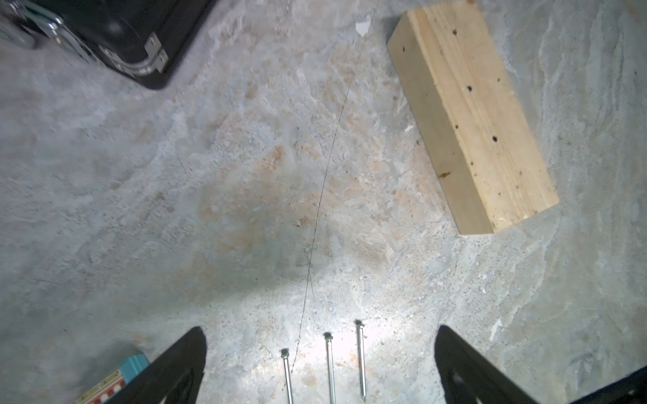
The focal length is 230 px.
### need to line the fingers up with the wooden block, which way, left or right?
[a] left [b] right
b

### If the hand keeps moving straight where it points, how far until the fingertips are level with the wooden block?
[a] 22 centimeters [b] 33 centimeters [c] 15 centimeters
c

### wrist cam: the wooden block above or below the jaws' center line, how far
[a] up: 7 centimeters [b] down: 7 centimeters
a

